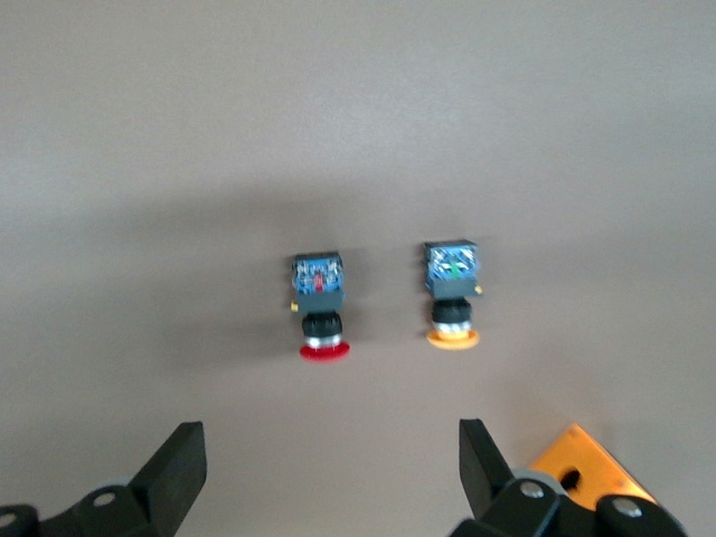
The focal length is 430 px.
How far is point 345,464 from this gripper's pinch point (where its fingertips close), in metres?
0.23

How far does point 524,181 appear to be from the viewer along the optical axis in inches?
12.54

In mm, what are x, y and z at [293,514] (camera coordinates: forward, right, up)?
(380, -59, -215)

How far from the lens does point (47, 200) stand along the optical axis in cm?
30.1

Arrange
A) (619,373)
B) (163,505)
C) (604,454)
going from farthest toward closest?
(619,373), (604,454), (163,505)

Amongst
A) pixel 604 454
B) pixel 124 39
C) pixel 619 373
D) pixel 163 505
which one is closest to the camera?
pixel 163 505

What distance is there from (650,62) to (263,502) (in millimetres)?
460

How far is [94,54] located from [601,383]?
1.495 feet

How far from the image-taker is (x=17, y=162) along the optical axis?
0.965ft

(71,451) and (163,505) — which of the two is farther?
(71,451)

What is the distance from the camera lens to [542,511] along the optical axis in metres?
0.10

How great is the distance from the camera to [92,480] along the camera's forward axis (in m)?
0.36

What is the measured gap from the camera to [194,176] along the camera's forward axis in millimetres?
304

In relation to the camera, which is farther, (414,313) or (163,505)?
(414,313)

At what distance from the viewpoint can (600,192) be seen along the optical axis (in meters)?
0.33

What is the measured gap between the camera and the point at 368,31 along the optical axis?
287mm

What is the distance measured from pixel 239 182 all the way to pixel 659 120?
30.8 centimetres

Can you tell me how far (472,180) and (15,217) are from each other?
0.33m

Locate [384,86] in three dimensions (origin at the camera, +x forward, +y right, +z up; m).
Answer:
(0.297, 0.016, 0.126)

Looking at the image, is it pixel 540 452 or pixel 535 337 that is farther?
pixel 540 452

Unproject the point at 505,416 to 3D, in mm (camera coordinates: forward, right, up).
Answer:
(368, 123, -125)

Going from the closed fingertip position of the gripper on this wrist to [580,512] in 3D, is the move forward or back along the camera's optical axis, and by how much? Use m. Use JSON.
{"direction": "back", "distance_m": 0.061}

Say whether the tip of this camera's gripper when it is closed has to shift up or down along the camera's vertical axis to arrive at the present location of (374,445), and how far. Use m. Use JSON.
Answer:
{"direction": "down", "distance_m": 0.090}

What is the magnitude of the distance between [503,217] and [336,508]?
0.943ft

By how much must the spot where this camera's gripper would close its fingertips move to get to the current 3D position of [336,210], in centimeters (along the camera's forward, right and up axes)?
(15.3, -0.7, 10.3)

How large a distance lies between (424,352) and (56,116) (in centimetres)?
31.3

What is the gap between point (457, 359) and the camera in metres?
0.35
